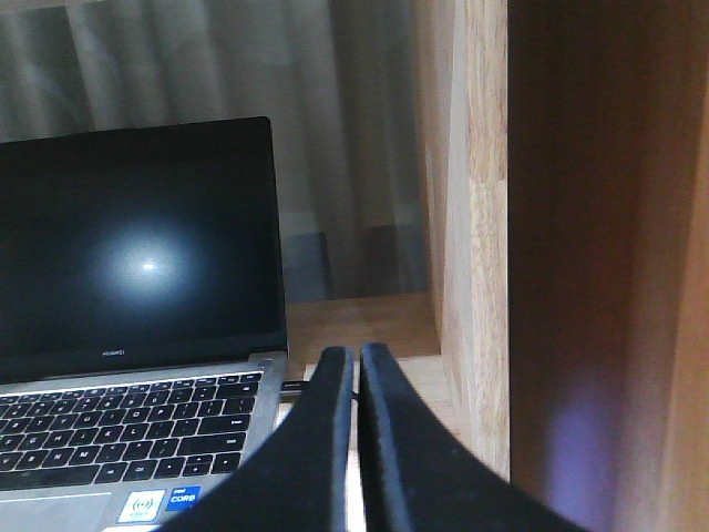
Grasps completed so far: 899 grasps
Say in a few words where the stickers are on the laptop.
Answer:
Below the keyboard, beside the touchpad
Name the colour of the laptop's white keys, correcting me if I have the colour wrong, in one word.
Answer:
Black
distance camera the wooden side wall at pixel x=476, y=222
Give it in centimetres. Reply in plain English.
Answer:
27.8 cm from the camera.
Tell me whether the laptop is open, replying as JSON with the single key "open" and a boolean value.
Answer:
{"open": true}
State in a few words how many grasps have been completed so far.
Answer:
899 grasps
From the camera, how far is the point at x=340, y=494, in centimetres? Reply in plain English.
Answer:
Around 6.1 cm.
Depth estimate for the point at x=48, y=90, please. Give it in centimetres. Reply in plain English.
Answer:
Roughly 62.9 cm from the viewpoint.
